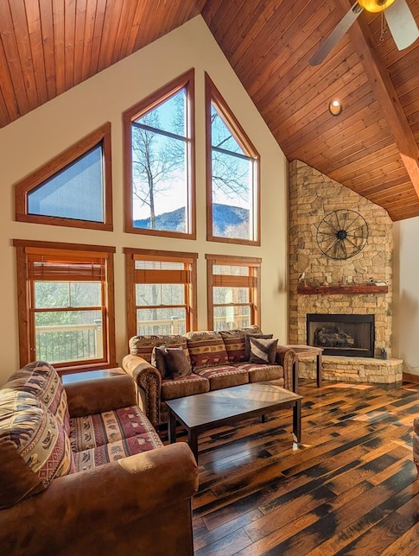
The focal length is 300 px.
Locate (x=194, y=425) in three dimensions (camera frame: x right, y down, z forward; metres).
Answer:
(-0.11, 1.16, 2.24)

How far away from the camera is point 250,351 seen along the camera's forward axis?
4.33 m

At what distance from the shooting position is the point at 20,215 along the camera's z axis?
3.71 meters

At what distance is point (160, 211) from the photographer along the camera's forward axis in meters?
4.66

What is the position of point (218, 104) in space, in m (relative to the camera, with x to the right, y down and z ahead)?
(0.18, -2.90, 5.31)

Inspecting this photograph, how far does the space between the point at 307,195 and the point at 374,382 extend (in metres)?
3.55

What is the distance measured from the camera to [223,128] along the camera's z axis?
17.8 feet

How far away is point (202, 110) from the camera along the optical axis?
507 centimetres

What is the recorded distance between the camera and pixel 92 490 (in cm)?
123

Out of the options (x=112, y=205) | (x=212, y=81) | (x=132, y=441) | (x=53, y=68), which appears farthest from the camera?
(x=212, y=81)

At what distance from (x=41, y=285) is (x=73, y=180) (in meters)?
1.40

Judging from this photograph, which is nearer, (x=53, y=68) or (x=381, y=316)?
(x=53, y=68)

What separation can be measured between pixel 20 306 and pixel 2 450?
9.53 feet

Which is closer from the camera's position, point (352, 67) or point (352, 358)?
point (352, 67)

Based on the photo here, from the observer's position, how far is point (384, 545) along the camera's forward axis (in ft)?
5.08

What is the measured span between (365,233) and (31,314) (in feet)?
17.4

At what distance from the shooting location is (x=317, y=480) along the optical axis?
2160 millimetres

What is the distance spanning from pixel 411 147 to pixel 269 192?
2.32 m

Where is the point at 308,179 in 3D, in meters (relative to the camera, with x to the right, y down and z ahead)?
(1.90, -1.83, 5.68)

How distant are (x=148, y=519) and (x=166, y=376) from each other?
2313mm

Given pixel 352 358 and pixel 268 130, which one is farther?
pixel 268 130

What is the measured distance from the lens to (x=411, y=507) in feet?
6.01

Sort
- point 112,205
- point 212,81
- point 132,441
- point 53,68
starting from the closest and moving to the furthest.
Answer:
point 132,441, point 53,68, point 112,205, point 212,81
